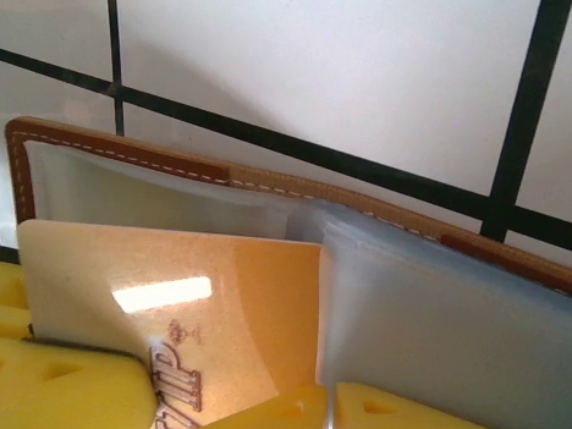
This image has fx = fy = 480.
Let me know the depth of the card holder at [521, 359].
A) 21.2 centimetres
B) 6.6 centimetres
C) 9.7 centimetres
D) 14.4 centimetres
B
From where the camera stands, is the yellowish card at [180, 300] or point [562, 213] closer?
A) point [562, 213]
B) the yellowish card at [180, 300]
A
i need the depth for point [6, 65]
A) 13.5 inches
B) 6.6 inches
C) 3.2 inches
B
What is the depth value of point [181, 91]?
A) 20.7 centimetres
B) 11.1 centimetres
B
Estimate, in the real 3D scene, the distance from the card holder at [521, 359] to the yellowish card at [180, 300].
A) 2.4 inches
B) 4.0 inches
A
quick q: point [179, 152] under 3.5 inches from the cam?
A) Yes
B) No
B
